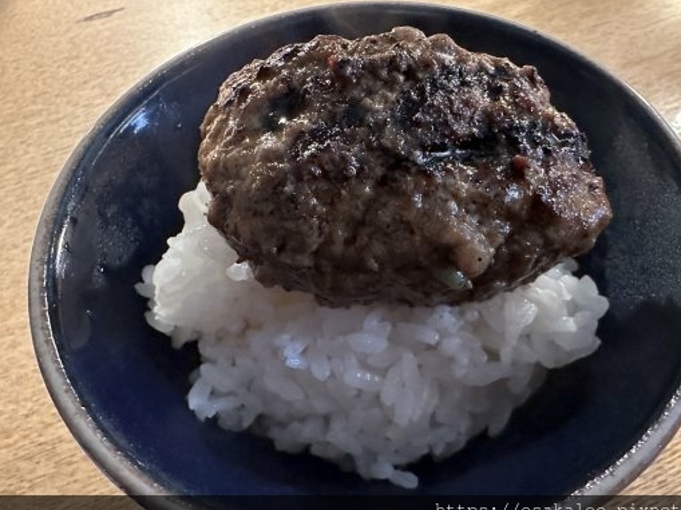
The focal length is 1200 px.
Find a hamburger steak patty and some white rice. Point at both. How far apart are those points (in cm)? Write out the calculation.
Hamburger steak patty: pixel (396, 172), depth ≈ 25.0 cm
White rice: pixel (357, 356), depth ≈ 27.2 cm
Offset in the image plane ≈ 4.2 cm
Depth offset = 27.2 - 25.0 = 2.2 cm
Straight-line distance = sqrt(offset in the image plane^2 + depth offset^2) = sqrt(4.2^2 + 2.2^2) = 4.7 cm
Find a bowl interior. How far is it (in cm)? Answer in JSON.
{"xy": [541, 433], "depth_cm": 26.2}
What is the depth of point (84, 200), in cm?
27.8
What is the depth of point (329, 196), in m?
0.25
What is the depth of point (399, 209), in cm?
24.6
